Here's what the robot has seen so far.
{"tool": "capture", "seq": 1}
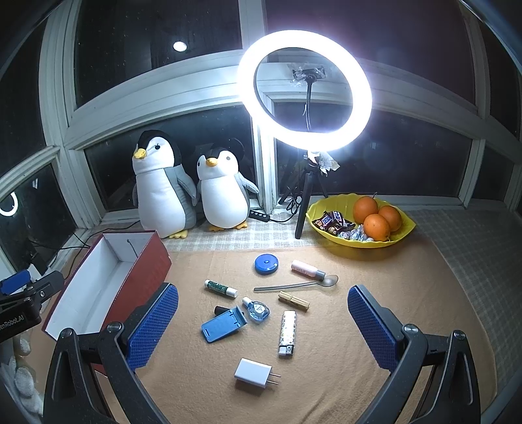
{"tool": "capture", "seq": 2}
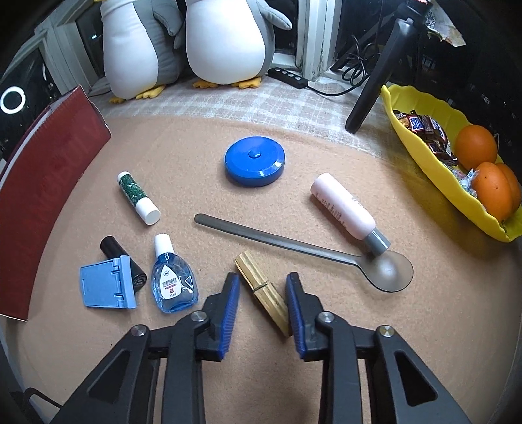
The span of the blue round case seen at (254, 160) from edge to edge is 1.9 in.
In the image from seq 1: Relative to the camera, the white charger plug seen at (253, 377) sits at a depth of 8.7 in.
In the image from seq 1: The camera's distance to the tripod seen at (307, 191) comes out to 18.1 in.
